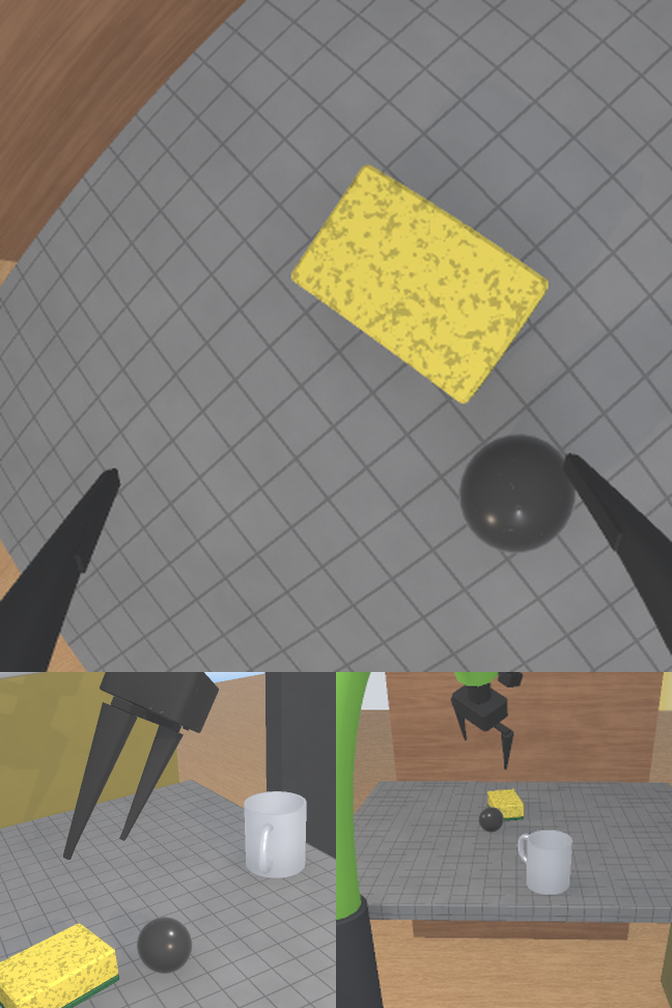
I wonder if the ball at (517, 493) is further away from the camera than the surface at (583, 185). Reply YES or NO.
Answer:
NO
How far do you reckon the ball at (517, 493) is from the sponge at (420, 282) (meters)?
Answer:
0.094 m
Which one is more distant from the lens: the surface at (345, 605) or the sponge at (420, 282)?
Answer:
the surface at (345, 605)
